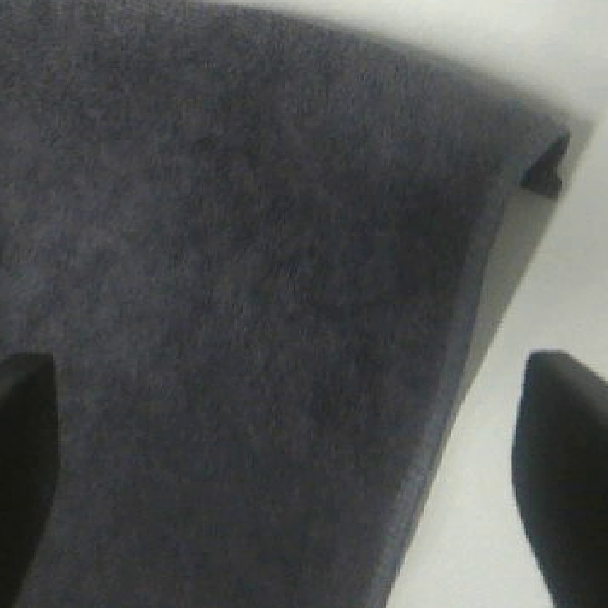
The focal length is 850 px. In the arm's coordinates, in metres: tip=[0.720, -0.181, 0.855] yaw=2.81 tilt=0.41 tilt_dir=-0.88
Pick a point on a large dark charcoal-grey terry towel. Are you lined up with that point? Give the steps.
Large dark charcoal-grey terry towel: at (229, 209)
Going straight down, the gripper lands at: (419, 256)
Gap right in the picture: about -0.053 m
Gap up in the picture: about 0.009 m
Picture right, in the arm's axes = (cos(yaw), sin(yaw)) = (cos(2.81), sin(2.81)) = (-0.946, 0.326)
Picture up, in the arm's axes = (-sin(yaw), cos(yaw)) = (-0.326, -0.946)
Move = gap right * picture right + gap up * picture up = -0.053 * (-0.946, 0.326) + 0.009 * (-0.326, -0.946) = (0.047, -0.026) m
New position = tip + move = (0.720, -0.181) + (0.047, -0.026) = (0.767, -0.207) m
Distance to move = sqrt(0.047^2 + (-0.026)^2) = 0.054 m
Lined up (within 0.02 m)? 0.054 >= 0.02, so no
